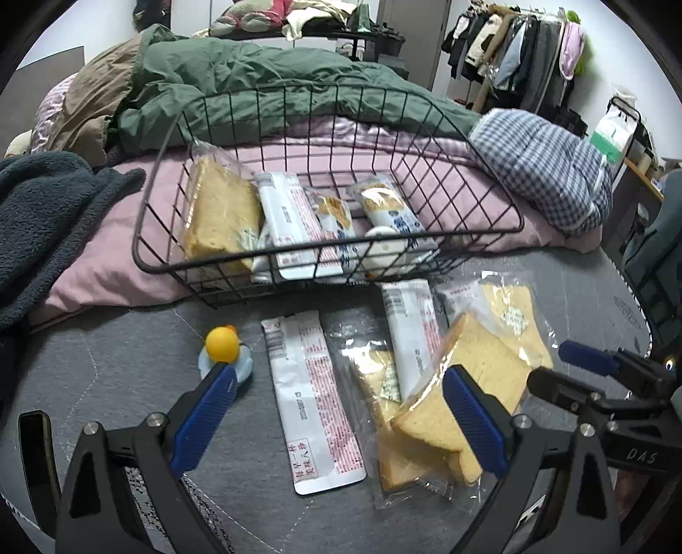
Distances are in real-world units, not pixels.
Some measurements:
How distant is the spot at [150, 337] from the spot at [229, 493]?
roughly 0.159 meters
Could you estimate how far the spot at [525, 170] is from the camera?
roughly 0.303 meters
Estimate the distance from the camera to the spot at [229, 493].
roughly 0.137 meters
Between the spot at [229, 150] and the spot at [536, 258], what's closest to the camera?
the spot at [536, 258]
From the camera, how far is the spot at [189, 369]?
roughly 0.193 meters
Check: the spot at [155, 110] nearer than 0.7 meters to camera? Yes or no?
yes
